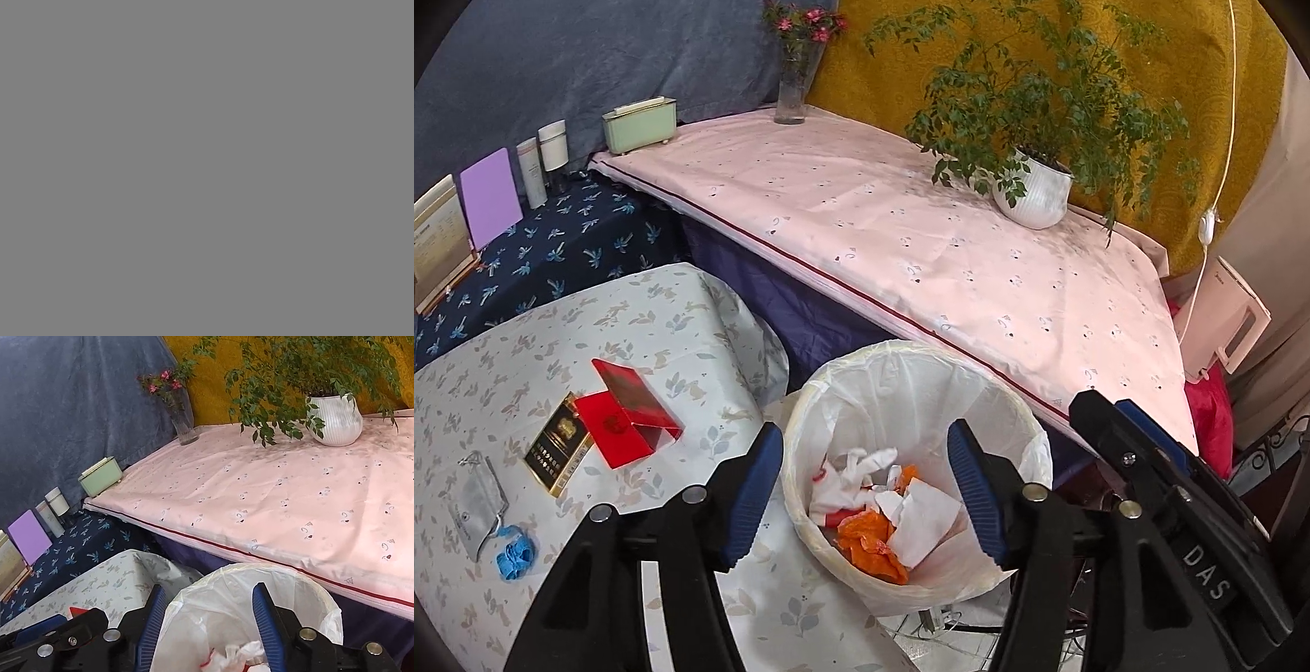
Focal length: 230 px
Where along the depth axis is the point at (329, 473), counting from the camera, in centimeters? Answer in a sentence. Judging by eye, the point at (329, 473) is 43.7 cm from the camera.
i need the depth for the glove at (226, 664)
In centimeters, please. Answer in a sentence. From where the picture was taken, the glove at (226, 664) is about 34.5 cm away.
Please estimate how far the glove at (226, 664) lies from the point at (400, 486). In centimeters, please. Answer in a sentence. Taking depth into account, the glove at (226, 664) and the point at (400, 486) are 45.9 cm apart.
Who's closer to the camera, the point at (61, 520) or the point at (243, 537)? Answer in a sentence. Of the point at (61, 520) and the point at (243, 537), the one in front from the camera's view is the point at (243, 537).
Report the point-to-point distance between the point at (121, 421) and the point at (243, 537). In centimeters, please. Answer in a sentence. The 3D distance between the point at (121, 421) and the point at (243, 537) comes to 101.9 cm.
